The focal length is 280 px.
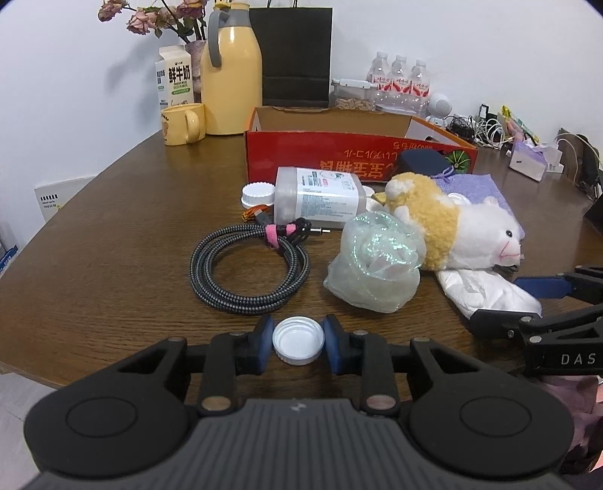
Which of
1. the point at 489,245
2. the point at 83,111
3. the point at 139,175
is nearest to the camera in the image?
the point at 489,245

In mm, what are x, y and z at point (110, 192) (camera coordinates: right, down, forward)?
(-280, -89, 343)

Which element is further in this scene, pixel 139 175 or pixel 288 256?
pixel 139 175

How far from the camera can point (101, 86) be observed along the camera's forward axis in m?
0.637

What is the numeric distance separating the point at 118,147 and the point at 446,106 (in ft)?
3.545

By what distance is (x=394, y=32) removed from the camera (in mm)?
610

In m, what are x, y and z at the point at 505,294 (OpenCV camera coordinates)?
(0.161, 0.033, 0.175)

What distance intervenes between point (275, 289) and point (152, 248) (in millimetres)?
130

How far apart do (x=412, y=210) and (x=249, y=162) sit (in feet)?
0.665

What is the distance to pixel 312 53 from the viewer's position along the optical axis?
1.883ft

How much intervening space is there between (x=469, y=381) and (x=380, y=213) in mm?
134

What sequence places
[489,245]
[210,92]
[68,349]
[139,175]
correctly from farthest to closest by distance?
[210,92] > [139,175] > [489,245] > [68,349]

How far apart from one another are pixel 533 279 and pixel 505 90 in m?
0.948

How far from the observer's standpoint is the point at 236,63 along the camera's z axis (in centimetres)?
47.1

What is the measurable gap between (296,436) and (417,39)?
37.70 inches

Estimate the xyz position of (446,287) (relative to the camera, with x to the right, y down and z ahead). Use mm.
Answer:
(115, 27, 199)

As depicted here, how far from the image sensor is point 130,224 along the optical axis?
274 millimetres

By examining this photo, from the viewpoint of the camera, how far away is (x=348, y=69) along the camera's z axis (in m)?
0.691

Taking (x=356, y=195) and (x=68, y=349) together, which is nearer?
(x=68, y=349)

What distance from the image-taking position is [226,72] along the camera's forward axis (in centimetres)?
47.7

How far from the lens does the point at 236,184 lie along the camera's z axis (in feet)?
1.145

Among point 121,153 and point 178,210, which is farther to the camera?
point 121,153

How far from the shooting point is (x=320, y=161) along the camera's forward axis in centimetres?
32.7
